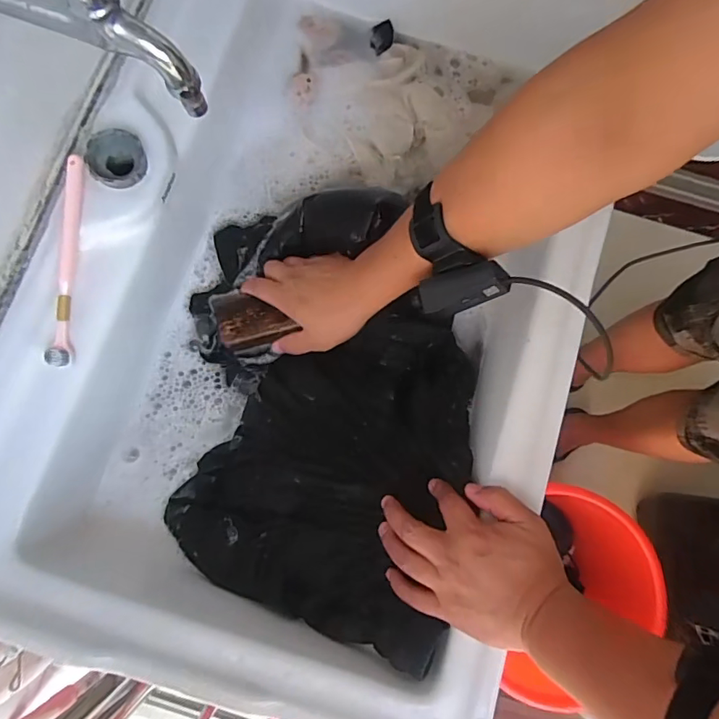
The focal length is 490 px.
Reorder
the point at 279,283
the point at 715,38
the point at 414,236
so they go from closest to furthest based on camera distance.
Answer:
the point at 715,38 < the point at 414,236 < the point at 279,283

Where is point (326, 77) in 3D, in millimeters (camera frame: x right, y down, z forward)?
(-42, -358, 626)

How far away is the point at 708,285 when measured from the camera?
0.71 metres

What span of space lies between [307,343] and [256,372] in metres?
0.07

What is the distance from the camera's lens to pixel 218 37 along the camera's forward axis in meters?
0.59

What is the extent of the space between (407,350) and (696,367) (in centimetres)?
66.6

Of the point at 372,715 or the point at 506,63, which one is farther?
the point at 506,63

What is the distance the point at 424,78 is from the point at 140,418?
21.54 inches

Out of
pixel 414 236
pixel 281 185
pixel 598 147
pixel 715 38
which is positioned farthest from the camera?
pixel 281 185

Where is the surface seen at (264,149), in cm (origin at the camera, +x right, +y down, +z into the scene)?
(-11.7, -25.8, 60.6)

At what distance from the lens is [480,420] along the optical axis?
20.41 inches

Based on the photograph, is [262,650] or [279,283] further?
[279,283]

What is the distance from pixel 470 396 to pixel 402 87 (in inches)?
15.82

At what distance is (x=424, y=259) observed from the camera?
16.71 inches

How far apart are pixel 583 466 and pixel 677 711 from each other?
1123 mm

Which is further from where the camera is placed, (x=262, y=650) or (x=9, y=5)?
(x=262, y=650)

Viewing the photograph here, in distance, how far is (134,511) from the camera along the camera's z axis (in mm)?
530

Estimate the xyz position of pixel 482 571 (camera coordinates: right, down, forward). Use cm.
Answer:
(9.9, 16.9, 39.4)

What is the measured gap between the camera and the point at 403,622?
439mm

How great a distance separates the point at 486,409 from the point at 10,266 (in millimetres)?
464

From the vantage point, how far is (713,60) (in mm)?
251

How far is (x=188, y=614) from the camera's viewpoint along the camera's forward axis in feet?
1.41

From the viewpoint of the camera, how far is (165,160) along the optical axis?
47.1cm
